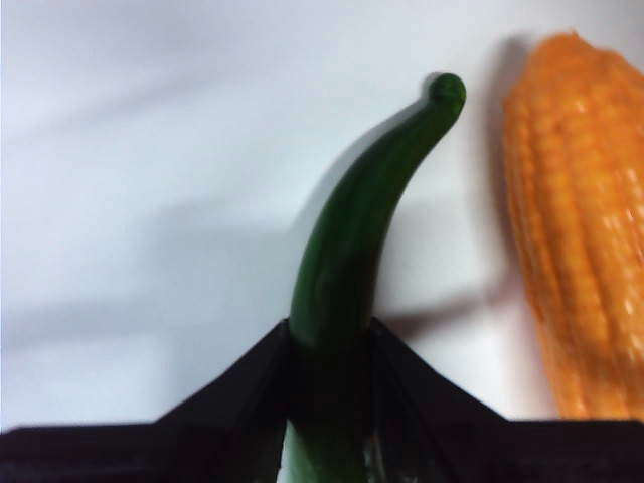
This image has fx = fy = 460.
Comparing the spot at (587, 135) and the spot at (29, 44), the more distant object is the spot at (29, 44).
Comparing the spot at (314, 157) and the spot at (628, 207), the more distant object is the spot at (314, 157).
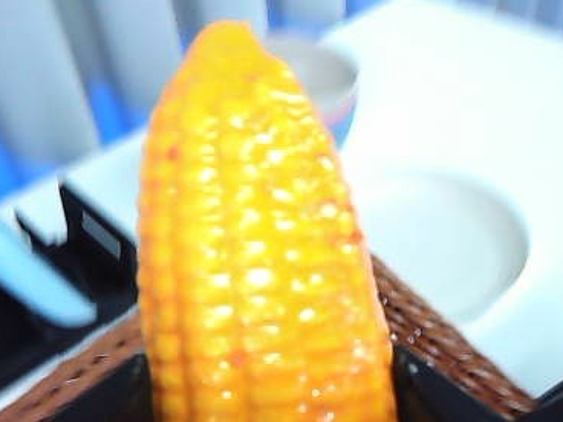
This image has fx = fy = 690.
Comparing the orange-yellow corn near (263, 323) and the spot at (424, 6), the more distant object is the spot at (424, 6).
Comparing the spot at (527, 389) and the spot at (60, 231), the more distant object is the spot at (60, 231).
